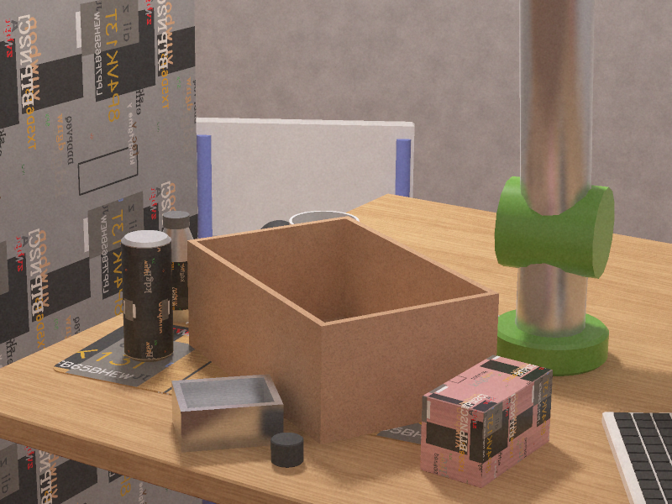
[INFO] viewer distance to the can at pixel (147, 296): 1.76 meters
[INFO] sensor-to-pixel (363, 214) distance: 2.33 meters
[INFO] depth of the box at pixel (485, 420): 1.49 meters
[INFO] estimated 3D distance, the cylinder at pixel (286, 449) to the tray at pixel (226, 412): 0.07 meters
[INFO] closer to viewer pixel (554, 311) vs pixel (511, 160): pixel (554, 311)
[INFO] depth of the tray at pixel (226, 412): 1.57 meters
